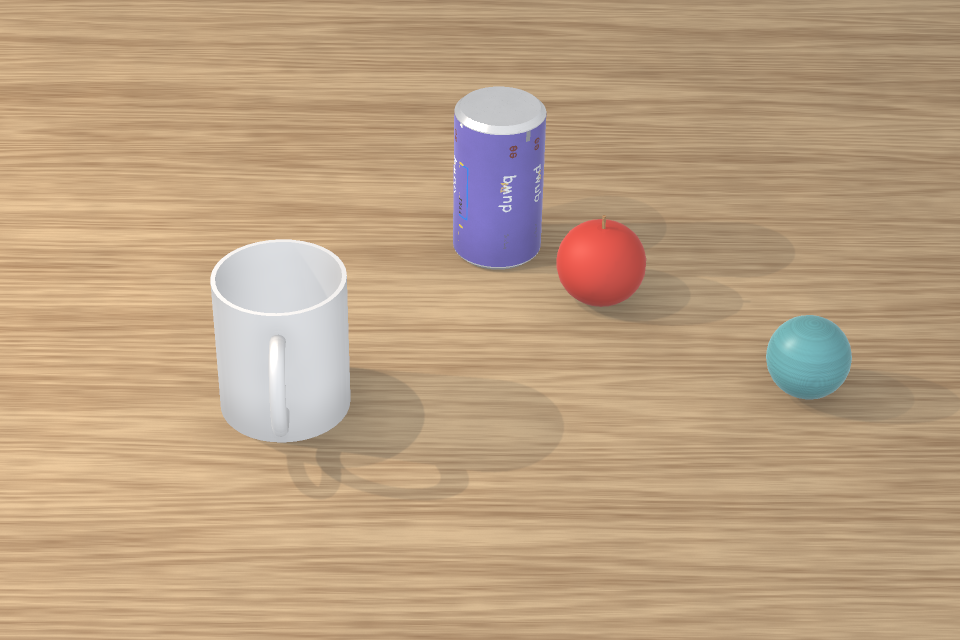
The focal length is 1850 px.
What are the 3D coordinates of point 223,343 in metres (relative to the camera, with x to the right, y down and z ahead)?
(-0.164, 0.015, 1.178)

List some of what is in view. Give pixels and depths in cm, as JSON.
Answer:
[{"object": "mug", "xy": [281, 352], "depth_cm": 113.8}, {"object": "ball", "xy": [809, 357], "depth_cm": 121.3}]

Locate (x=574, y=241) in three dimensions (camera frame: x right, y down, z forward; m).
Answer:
(0.067, -0.056, 1.308)

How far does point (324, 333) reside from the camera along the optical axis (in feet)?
3.831

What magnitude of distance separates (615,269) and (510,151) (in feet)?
0.368

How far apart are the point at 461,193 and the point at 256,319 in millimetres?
251

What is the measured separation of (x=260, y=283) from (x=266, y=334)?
82 mm

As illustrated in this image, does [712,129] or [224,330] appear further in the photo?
[712,129]

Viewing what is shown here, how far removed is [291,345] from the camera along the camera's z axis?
1159mm

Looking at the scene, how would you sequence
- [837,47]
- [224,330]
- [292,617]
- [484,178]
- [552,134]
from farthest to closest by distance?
[837,47], [552,134], [484,178], [224,330], [292,617]

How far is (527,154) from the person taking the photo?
4.317 feet

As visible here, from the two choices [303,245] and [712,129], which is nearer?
[303,245]

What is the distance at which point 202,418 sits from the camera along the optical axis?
122.2 cm

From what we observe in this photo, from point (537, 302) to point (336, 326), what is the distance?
210 millimetres

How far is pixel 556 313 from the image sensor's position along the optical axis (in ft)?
4.352

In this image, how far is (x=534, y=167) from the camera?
1328mm

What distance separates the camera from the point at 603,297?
130.7cm

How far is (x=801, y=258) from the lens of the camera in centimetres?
139.0
